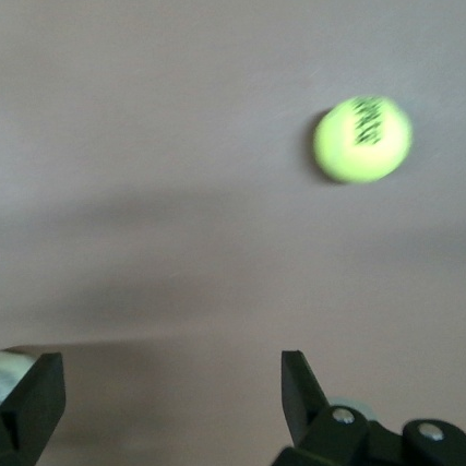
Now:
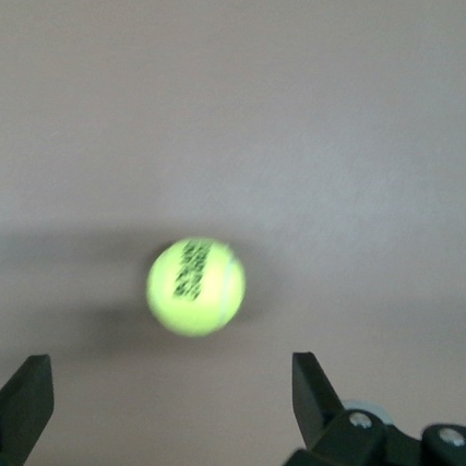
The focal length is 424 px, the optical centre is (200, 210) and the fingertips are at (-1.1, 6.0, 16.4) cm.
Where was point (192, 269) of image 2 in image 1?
[369, 118]
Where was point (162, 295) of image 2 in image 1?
[341, 145]
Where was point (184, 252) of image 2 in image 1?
[356, 106]
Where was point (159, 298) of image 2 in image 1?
[337, 150]
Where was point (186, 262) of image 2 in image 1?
[361, 113]
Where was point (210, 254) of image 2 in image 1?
[382, 104]
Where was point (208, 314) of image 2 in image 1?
[387, 157]
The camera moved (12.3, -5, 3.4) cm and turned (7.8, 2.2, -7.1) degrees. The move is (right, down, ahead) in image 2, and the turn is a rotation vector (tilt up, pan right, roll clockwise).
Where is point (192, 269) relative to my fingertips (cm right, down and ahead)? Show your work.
In image 1: (369, 118)
Lens distortion: small
Without the rotation = (369, 118) rotated by (-7.8, -2.2, 7.1) degrees = (354, 198)
Shift in x = 354 − 192 = 162 px
Pixels from centre = 354 − 200 = 154 px
Depth = (focal length × move right − pixels from centre × move ahead) ÷ shift = (424 × 12.3 − 154 × 3.4) ÷ 162 = (5215.2 − 523.6) ÷ 162 = 4691.6 ÷ 162 = 29.0 cm
Right of the camera = (x − centre x) × depth ÷ focal length = (192 − 200) × 29.0 ÷ 424 = -0.5 cm
Down from the camera = (y − centre y) × depth ÷ focal length = (269 − 210) × 29.0 ÷ 424 = 4.0 cm
From the fingertips = (right, down, depth) − fingertips = (-0.5, 4.0, 29.0) − (-1.1, 6.0, 16.4) = (0.6, -2.0, 12.6) cm
Between the fingers? no
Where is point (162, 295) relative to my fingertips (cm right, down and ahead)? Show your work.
In image 1: (341, 145)
Lens distortion: small
Without the rotation = (341, 145) rotated by (-7.8, -2.2, 7.1) degrees = (325, 220)
Shift in x = 325 − 162 = 163 px
Pixels from centre = 325 − 200 = 125 px
Depth = (focal length × move right − pixels from centre × move ahead) ÷ shift = (424 × 12.3 − 125 × 3.4) ÷ 163 = (5215.2 − 425) ÷ 163 = 4790.2 ÷ 163 = 29.4 cm
Right of the camera = (x − centre x) × depth ÷ focal length = (162 − 200) × 29.4 ÷ 424 = -2.6 cm
Down from the camera = (y − centre y) × depth ÷ focal length = (295 − 210) × 29.4 ÷ 424 = 5.9 cm
From the fingertips = (right, down, depth) − fingertips = (-2.6, 5.9, 29.4) − (-1.1, 6.0, 16.4) = (-1.5, -0.1, 13.0) cm
Between the fingers? no
